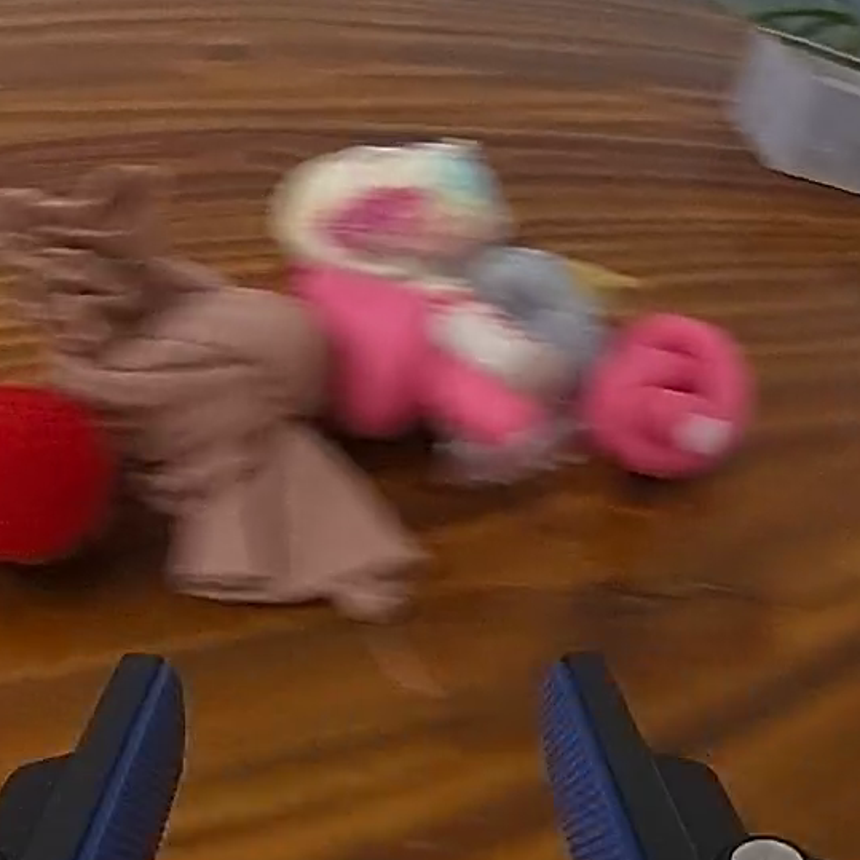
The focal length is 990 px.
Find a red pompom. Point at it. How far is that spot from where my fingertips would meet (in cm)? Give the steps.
Where the fingertips would meet: at (364, 679), depth ≈ 13.1 cm
Red pompom: at (16, 457), depth ≈ 20.4 cm
Forward = object depth - fingertip depth = 20.4 - 13.1 = 7.3 cm
Right of the fingertips ≈ -7.6 cm
Down from the fingertips ≈ -2.7 cm
Total distance = sqrt(forward^2 + right^2 + down^2) = sqrt(7.3^2 + (-7.6)^2 + (-2.7)^2) = 10.9 cm
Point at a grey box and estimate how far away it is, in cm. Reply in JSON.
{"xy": [824, 118], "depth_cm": 47.0}
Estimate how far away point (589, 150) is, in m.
0.453
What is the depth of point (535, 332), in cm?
28.3
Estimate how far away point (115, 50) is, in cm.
44.5
